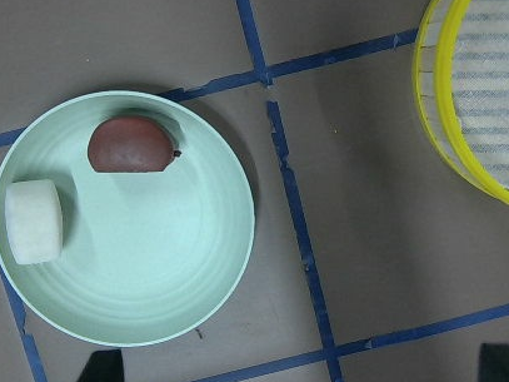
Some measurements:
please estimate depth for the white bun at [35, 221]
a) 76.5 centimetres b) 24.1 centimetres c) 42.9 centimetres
c
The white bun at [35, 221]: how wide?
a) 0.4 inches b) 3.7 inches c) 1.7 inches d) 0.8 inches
c
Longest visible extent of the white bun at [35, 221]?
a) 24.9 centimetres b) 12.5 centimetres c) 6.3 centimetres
c
